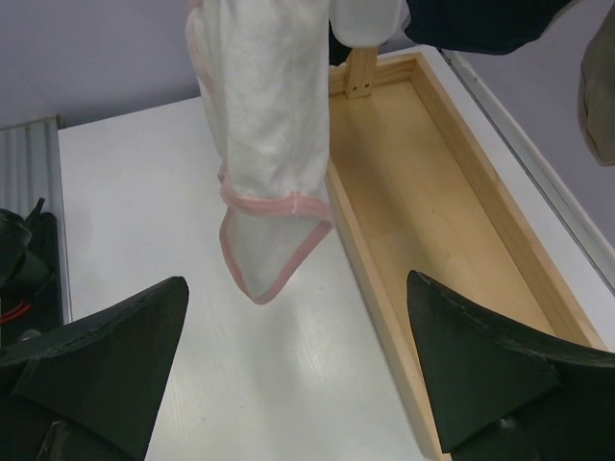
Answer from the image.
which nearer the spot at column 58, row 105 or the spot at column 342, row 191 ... The spot at column 342, row 191
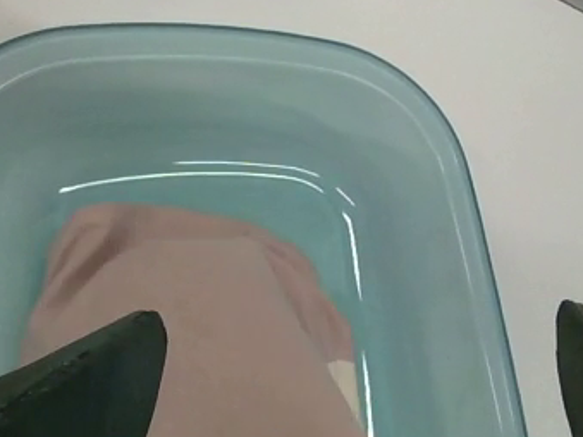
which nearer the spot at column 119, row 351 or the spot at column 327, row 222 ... The spot at column 119, row 351
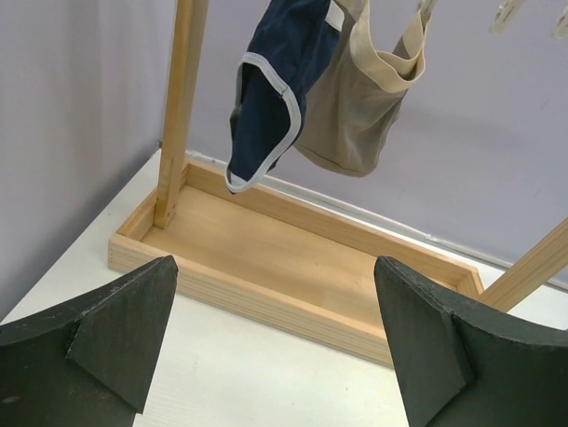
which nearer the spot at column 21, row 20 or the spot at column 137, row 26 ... The spot at column 21, row 20
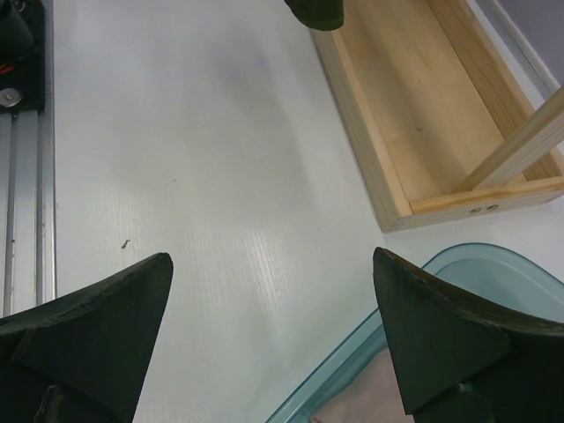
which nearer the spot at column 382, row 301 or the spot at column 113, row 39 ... The spot at column 382, row 301
